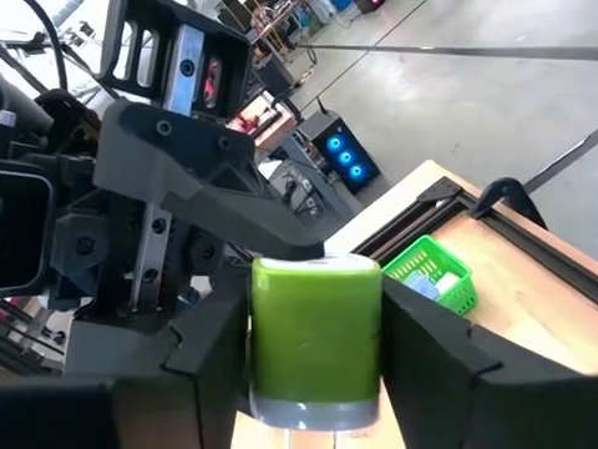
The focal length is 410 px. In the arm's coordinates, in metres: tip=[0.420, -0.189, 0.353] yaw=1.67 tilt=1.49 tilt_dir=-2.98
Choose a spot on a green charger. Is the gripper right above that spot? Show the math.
Green charger: at (315, 388)
Spot straight below the gripper: (312, 290)
Gap right in the image ≈ -0.005 m
Gap up in the image ≈ -0.027 m
Image right, in the arm's axes = (cos(yaw), sin(yaw)) = (cos(1.67), sin(1.67)) = (-0.099, 0.995)
Image up, in the arm's axes = (-sin(yaw), cos(yaw)) = (-0.995, -0.099)
Move = gap right · image right + gap up · image up = -0.005 · (-0.099, 0.995) + (-0.027) · (-0.995, -0.099) = (0.027, -0.002) m
Goal = tip + move = (0.420, -0.189) + (0.027, -0.002) = (0.447, -0.191) m
Distance to move = √(0.027² + (-0.002)²) = 0.027 m
Lined up (within 0.02 m)? 0.027 ≥ 0.02, so no
